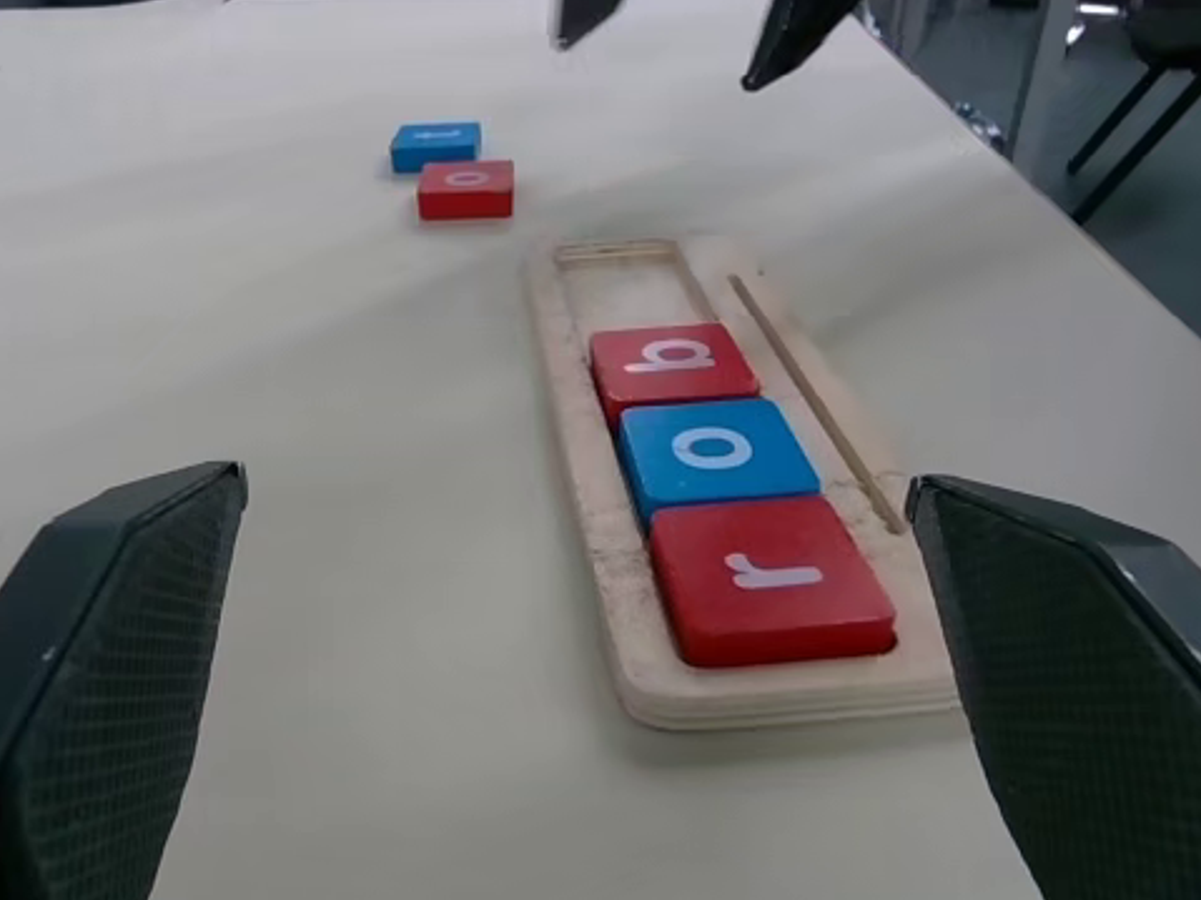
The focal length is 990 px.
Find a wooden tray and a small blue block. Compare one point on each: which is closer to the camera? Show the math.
Wooden tray: pixel (590, 287), depth ≈ 27.3 cm
Small blue block: pixel (690, 455), depth ≈ 18.5 cm
Compare the depths: 18.5 < 27.3
Closer to the camera: small blue block
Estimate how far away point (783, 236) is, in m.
0.300
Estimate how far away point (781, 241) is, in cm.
29.7
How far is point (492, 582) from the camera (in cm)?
17.6
